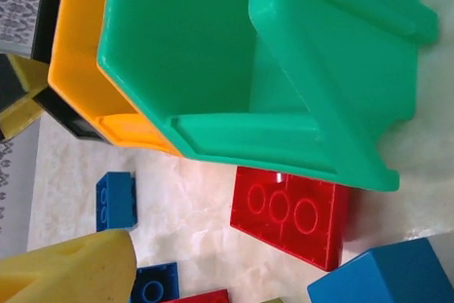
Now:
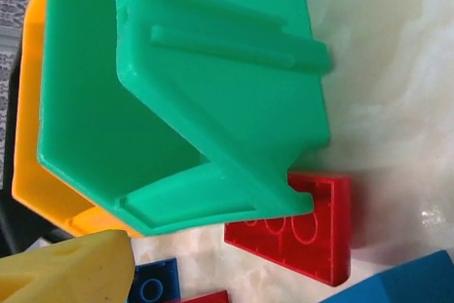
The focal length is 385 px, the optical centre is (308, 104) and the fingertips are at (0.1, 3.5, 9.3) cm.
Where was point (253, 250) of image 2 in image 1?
[257, 236]
